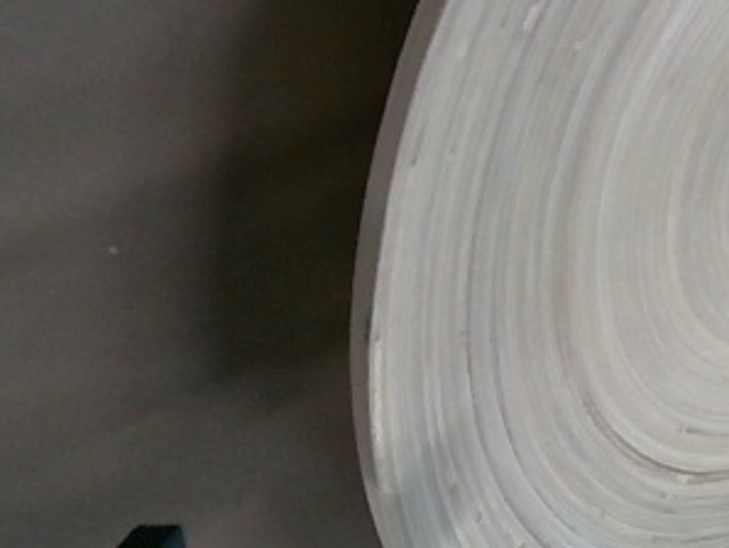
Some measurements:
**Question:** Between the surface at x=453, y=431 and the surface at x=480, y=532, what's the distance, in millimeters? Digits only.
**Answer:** 29

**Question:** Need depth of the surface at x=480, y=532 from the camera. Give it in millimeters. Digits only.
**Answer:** 202

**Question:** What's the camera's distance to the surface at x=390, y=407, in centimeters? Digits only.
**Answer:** 16.5

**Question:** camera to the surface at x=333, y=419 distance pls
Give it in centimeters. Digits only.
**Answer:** 21.9

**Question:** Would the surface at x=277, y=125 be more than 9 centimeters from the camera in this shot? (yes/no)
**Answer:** Yes

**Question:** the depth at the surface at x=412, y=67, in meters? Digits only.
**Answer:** 0.141

